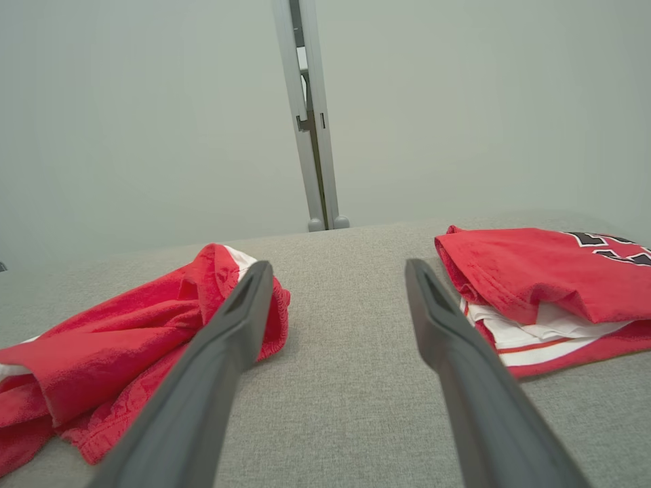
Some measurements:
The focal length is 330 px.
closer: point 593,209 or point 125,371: Point 125,371.
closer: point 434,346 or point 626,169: Point 434,346.
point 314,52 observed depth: 73.3 centimeters.
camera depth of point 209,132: 81.8 centimeters.
